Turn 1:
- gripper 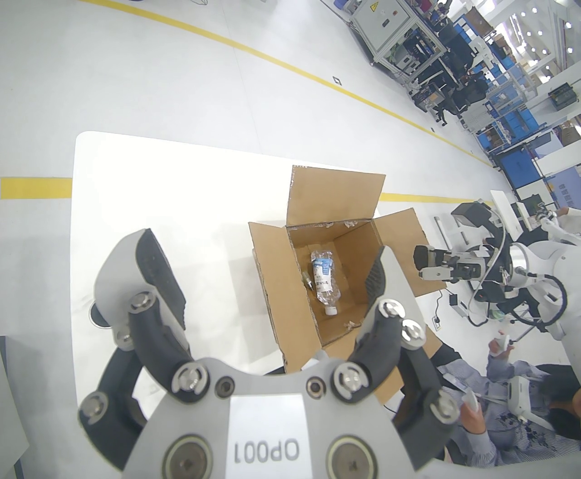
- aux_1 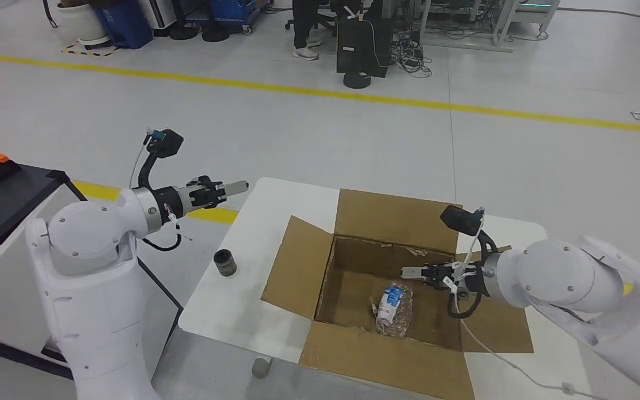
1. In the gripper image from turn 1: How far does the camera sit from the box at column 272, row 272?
around 1.1 ft
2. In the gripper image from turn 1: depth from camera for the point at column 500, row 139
around 19.3 ft
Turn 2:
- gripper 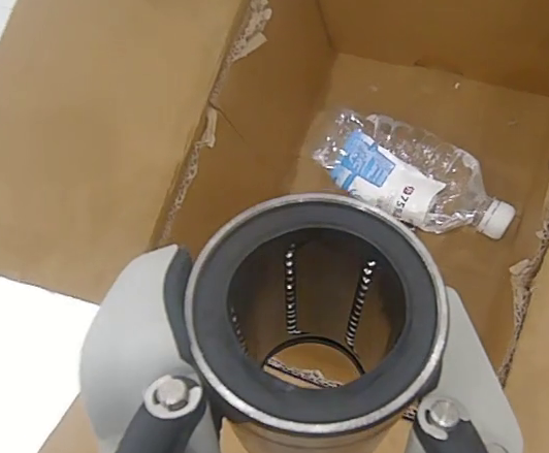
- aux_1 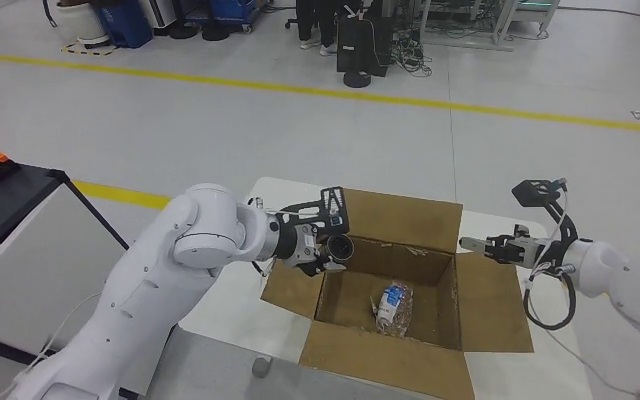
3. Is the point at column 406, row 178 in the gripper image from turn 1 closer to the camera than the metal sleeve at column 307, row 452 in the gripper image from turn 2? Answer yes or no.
no
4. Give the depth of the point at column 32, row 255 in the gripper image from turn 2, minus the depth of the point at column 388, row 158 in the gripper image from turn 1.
-8.1 ft
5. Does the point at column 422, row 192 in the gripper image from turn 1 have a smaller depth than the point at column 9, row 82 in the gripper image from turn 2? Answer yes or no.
no
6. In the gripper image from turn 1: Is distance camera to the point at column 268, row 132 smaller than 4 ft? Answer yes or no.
no
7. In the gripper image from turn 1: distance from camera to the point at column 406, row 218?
around 2.0 ft
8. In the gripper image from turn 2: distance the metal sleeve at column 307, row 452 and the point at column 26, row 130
around 0.9 ft
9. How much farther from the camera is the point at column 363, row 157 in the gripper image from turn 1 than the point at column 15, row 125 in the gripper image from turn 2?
7.0 ft
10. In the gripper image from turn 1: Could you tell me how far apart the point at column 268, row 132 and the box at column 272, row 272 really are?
around 5.4 ft
